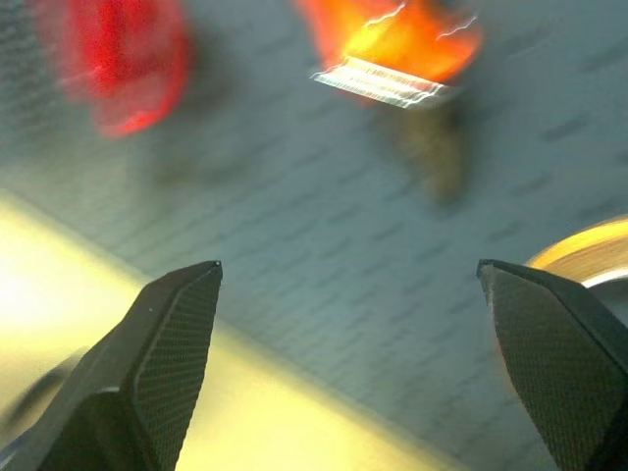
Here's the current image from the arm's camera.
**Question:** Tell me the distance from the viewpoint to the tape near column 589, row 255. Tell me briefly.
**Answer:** In this image, the depth of the tape near column 589, row 255 is roughly 0.14 meters.

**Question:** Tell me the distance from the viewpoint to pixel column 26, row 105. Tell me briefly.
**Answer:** In this image, the depth of pixel column 26, row 105 is roughly 0.30 meters.

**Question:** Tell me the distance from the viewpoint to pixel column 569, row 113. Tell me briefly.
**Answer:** In this image, the depth of pixel column 569, row 113 is roughly 0.13 meters.

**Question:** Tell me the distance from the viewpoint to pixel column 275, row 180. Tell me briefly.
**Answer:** In this image, the depth of pixel column 275, row 180 is roughly 0.21 meters.

